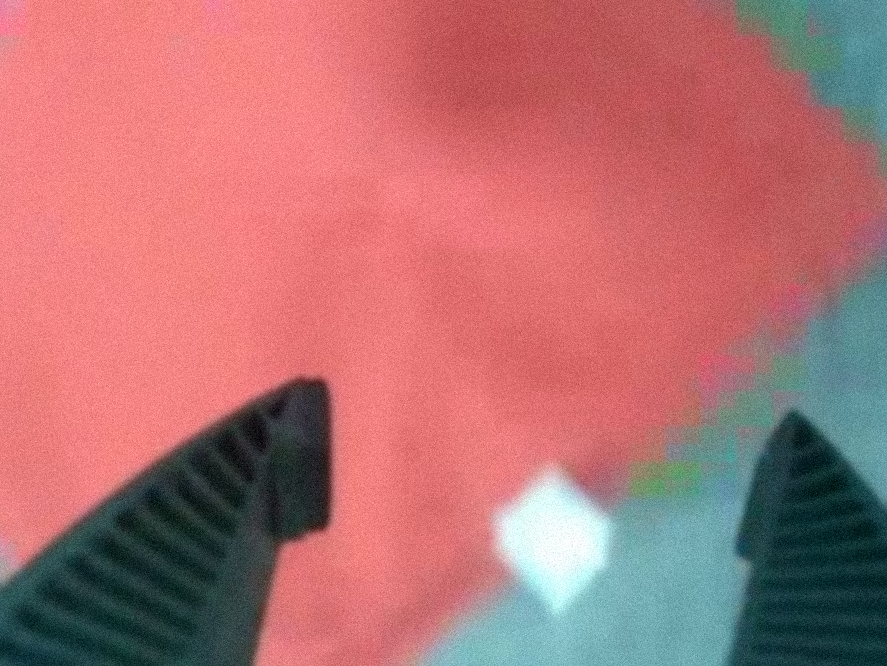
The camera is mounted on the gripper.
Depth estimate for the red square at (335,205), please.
Looks like 7.8 inches.

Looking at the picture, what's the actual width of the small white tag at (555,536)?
My estimate is 0.9 inches.

